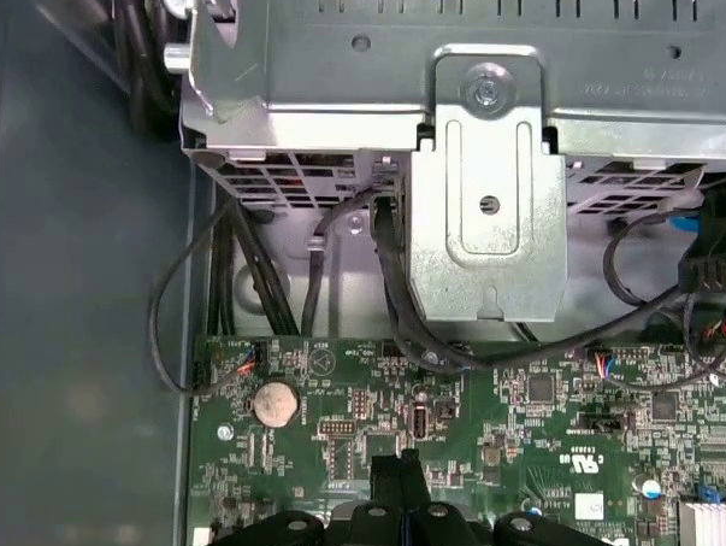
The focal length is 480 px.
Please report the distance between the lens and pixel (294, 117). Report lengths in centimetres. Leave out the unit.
15.2
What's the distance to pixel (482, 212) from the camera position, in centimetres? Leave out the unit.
14.6
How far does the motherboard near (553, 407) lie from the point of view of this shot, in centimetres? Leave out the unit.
22.0
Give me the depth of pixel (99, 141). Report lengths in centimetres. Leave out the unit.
15.1
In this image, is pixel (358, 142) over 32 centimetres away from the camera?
No.
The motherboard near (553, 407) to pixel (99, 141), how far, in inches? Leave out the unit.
8.4
